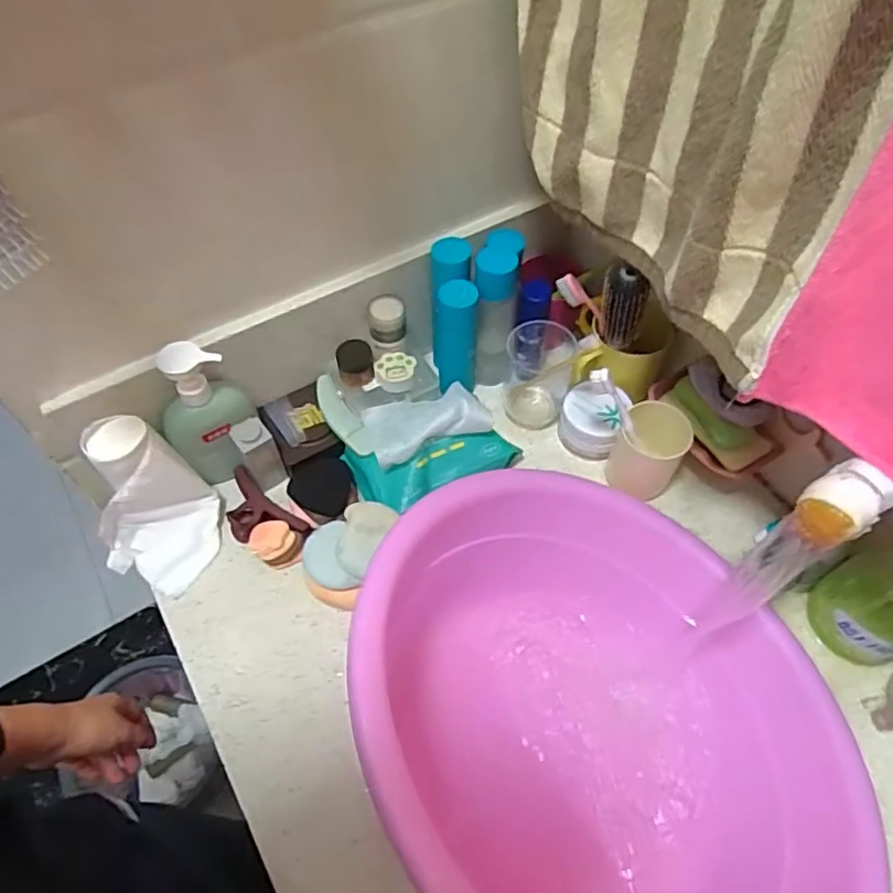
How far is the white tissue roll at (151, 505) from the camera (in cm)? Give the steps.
Endpoints: (134, 415), (174, 597)
Real size ≈ 17.4 cm
Size in the image = √((174 - 134)² + (597 - 415)²) = 186 px
Focal length ≈ 630 px
Distance from the camera = focal length × real size / size in the image = 630 × 17.4 / 186 = 58.9 cm
